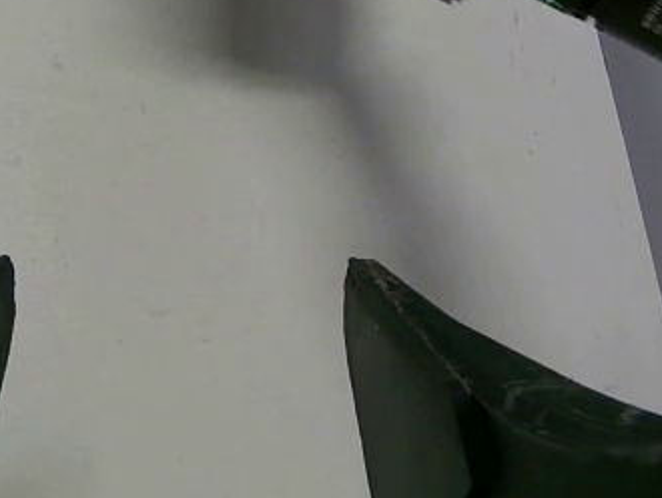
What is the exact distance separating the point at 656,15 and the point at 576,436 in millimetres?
286

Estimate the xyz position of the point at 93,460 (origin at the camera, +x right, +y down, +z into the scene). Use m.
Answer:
(-0.082, 0.073, 0.267)

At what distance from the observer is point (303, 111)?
1.287ft

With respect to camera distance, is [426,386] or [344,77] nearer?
[426,386]

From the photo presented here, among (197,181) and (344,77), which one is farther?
(344,77)

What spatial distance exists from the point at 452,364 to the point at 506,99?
1.640 feet

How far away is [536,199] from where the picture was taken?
57.2 centimetres

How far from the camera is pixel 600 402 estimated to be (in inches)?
3.50

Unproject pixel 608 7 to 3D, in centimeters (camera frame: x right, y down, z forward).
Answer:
(10.8, -9.6, 32.3)

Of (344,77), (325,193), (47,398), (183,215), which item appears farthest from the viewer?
(344,77)

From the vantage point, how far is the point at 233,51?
1.180 ft

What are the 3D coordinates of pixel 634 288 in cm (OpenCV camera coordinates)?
(24.0, 3.0, 67.9)

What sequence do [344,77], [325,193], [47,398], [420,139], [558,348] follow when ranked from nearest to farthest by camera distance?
[47,398] < [325,193] < [344,77] < [420,139] < [558,348]

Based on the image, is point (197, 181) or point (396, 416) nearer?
point (396, 416)

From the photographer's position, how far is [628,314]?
0.656 meters

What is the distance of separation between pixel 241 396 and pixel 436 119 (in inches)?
9.34

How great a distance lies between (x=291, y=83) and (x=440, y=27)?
6.66 inches

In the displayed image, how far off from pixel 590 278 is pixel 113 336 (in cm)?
42.9

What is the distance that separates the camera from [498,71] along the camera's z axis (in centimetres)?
56.9

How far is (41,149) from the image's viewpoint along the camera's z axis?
271 mm

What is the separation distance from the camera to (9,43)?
0.875ft

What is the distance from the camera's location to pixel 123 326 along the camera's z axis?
0.940 feet

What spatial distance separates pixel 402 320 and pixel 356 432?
27.5 cm
